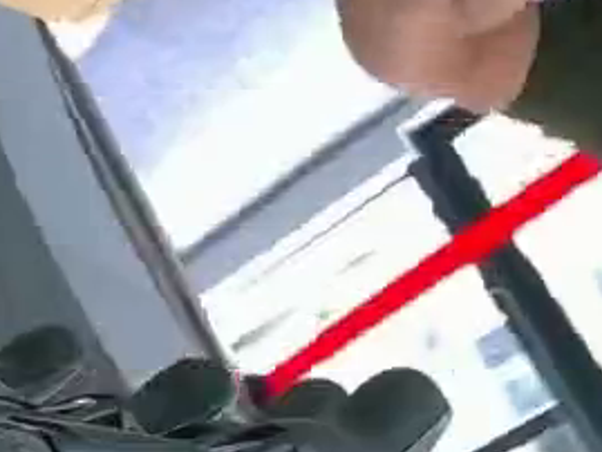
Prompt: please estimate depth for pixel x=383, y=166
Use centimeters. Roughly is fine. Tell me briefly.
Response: The camera is separated from pixel x=383, y=166 by 339 cm.

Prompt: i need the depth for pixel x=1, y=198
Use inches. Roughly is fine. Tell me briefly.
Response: The z-distance from the camera to pixel x=1, y=198 is 48 in.

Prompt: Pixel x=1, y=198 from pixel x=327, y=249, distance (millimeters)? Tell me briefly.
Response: Pixel x=327, y=249 lies at a distance from pixel x=1, y=198 of about 2324 mm.

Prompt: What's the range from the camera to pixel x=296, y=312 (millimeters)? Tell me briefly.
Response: Pixel x=296, y=312 appears at a camera distance of 3505 mm.

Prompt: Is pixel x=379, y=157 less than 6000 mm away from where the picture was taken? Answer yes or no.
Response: yes

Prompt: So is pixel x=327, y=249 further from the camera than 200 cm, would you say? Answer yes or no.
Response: yes

